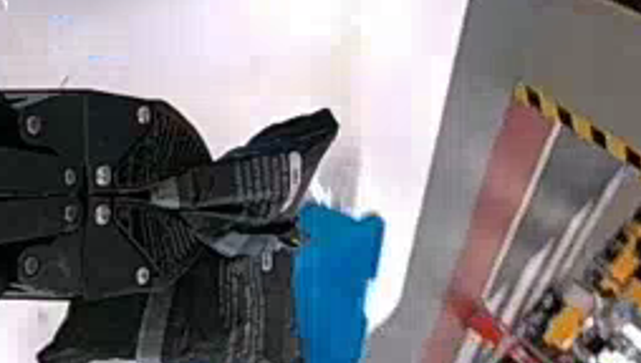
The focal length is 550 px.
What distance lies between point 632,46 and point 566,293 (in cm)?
672.5

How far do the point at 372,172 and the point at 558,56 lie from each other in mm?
2146

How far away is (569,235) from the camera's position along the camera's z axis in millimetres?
6065

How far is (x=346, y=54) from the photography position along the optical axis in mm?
472

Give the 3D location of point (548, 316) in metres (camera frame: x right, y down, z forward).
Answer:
(3.454, 2.046, 7.871)

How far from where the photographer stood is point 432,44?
0.553 meters

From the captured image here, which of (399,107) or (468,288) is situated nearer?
(399,107)

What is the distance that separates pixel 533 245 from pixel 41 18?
17.211 ft

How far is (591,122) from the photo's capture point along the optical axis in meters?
2.429

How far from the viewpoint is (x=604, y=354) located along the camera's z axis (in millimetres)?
8237

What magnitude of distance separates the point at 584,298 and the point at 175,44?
8.720m

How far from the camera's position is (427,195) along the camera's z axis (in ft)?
9.108

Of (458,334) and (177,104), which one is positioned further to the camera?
(458,334)

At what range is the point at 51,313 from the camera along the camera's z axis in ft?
1.357

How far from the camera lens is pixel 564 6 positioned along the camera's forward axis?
90.10 inches

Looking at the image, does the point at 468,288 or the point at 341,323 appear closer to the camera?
the point at 341,323

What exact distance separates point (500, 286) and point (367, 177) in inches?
188.12

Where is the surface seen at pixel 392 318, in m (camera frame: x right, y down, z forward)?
(0.479, 0.907, 3.543)

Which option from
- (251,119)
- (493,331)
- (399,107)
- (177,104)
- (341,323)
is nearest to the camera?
(177,104)

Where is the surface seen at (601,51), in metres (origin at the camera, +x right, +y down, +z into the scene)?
(1.217, -0.565, 2.247)

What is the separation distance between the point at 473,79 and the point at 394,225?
1.784 metres

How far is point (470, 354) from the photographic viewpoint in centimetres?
582.3

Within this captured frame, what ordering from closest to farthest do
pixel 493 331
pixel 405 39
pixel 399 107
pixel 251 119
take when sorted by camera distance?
pixel 251 119 → pixel 405 39 → pixel 399 107 → pixel 493 331
